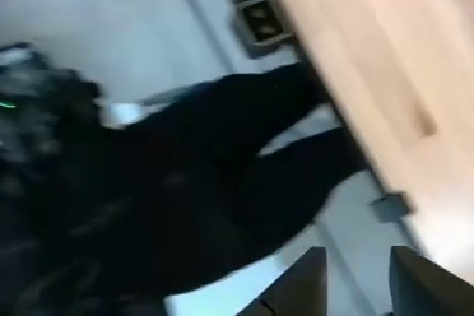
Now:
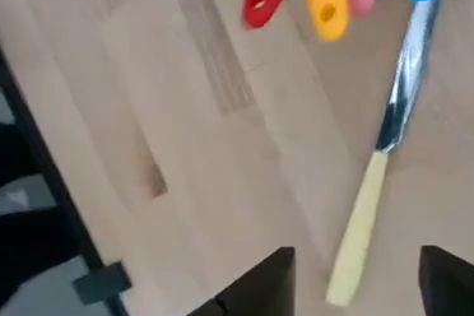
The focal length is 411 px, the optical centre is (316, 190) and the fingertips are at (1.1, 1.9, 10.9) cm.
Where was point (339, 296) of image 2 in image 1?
out of view
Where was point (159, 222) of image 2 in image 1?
[433, 159]
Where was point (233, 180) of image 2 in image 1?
out of view
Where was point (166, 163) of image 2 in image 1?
[433, 108]
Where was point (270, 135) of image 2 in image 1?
out of view
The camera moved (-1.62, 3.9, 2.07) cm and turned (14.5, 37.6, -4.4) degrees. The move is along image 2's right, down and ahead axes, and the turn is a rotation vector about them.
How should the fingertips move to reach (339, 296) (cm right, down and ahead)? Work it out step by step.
Same point in image 1: out of view, so can't triangulate
Depth by eye: about 29.2 cm
Right of the camera = (x - centre x) * depth / focal length = (339 - 316) * 29.2 / 411 = 1.6 cm
Down from the camera = (y - centre y) * depth / focal length = (296 - 190) * 29.2 / 411 = 7.5 cm
Offset = (right, down, depth) - fingertips = (1.6, 7.5, 29.2) - (1.1, 1.9, 10.9) = (0.5, 5.6, 18.3) cm
If I closed now, would that point be between the fingertips? no
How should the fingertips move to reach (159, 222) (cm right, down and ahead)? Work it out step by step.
Same point in image 1: (433, 159)
Lens distortion: small
With the camera's turn undone = (433, 159) rotated by (-14.5, -37.6, 4.4) degrees = (148, 267)
Shift in y = 267 - 222 = 45 px
Pixels from centre = 267 - 190 = 77 px
Depth = (focal length * move down - pixels from centre * move ahead) / shift = (411 * 3.9 - 77 * 2.07) / 45 = (1602.9 - 159.39) / 45 = 1443.51 / 45 = 32.1 cm
Right of the camera = (x - centre x) * depth / focal length = (159 - 316) * 32.1 / 411 = -12.3 cm
Down from the camera = (y - centre y) * depth / focal length = (222 - 190) * 32.1 / 411 = 2.5 cm
Offset = (right, down, depth) - fingertips = (-12.3, 2.5, 32.1) - (1.1, 1.9, 10.9) = (-13.4, 0.6, 21.2) cm
If I closed now, would that point be between the fingertips? no
